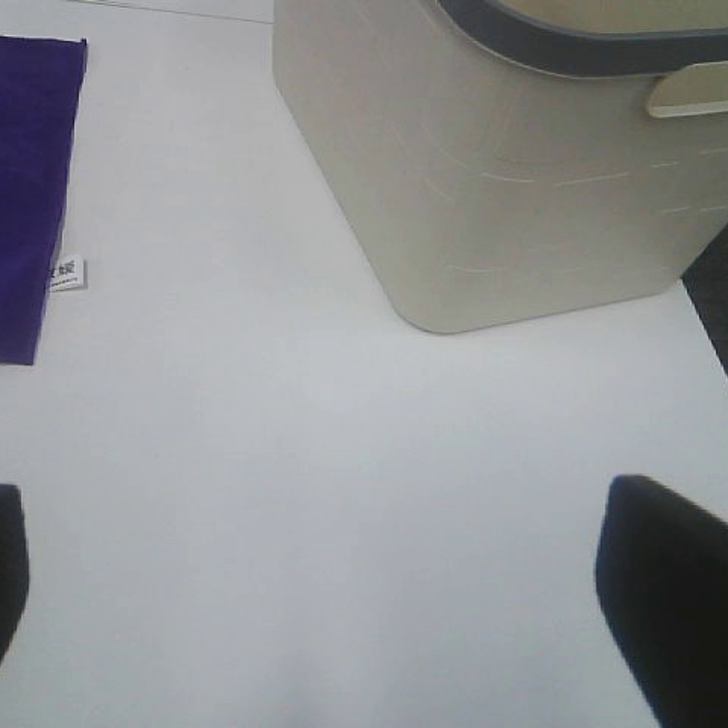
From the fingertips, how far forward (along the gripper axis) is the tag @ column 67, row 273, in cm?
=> 34.1 cm or so.
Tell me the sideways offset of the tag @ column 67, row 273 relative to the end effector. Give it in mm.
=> That's 138 mm to the left.
